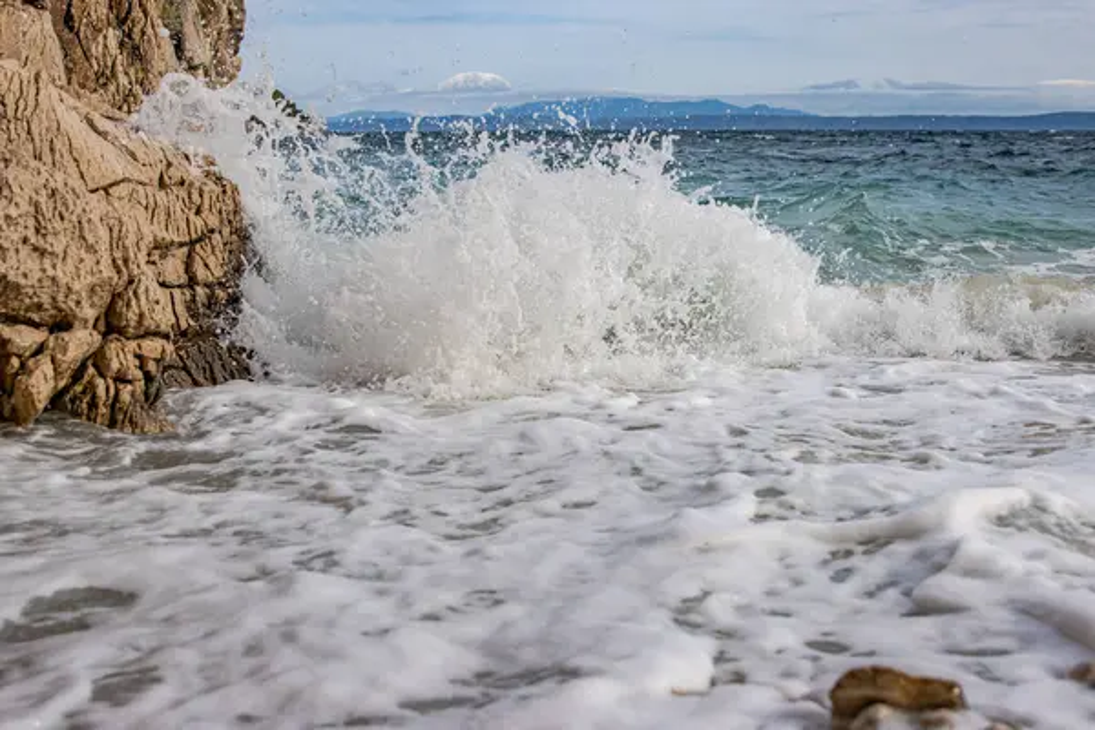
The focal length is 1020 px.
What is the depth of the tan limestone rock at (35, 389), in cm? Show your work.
Edges: (49, 356), (13, 421)
Real size ≈ 30.0 cm
Size in pixels = √((49 − 13)² + (421 − 356)²) = 74 px
Depth = focal length × real size ÷ size in pixels = 1020 × 30.0 ÷ 74 = 413.5 cm
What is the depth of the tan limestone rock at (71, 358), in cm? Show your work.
Edges: (100, 335), (56, 386)
Real size ≈ 27.6 cm
Size in pixels = √((100 − 56)² + (386 − 335)²) = 67 px
Depth = focal length × real size ÷ size in pixels = 1020 × 27.6 ÷ 67 = 420.2 cm
